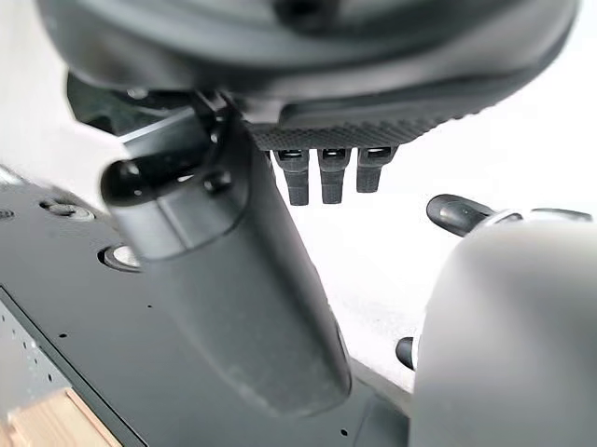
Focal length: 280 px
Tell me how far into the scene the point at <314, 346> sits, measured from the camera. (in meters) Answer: Approximately 0.069 meters
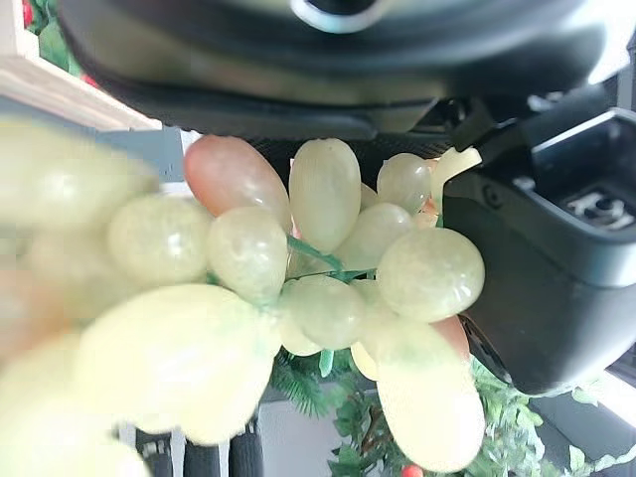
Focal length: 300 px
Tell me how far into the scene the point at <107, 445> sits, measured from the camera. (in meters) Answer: Approximately 0.065 meters
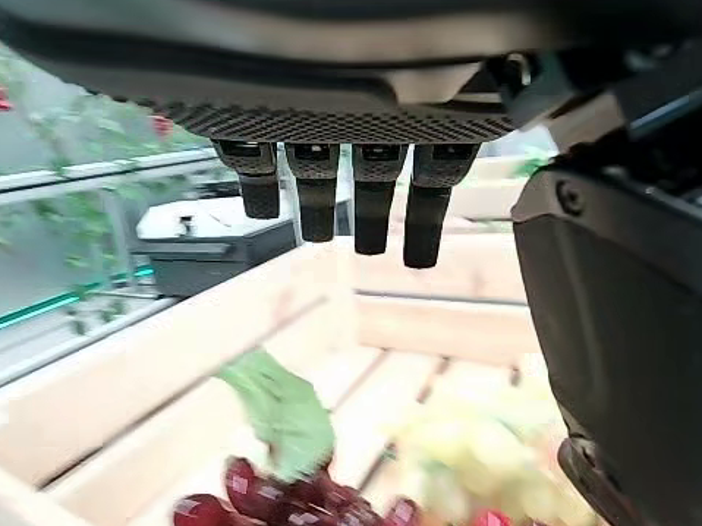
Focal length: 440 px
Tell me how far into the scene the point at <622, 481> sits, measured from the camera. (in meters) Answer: Approximately 0.077 meters
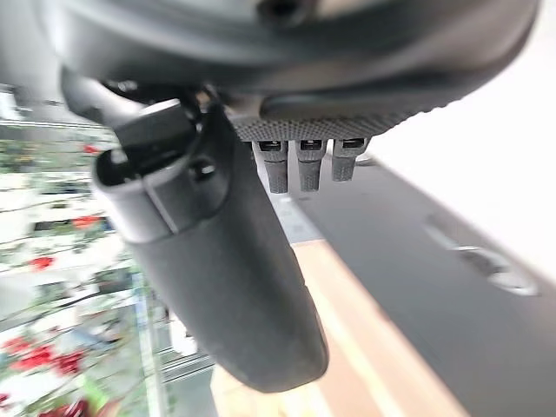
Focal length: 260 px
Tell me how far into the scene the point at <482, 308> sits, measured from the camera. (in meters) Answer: Approximately 0.372 meters
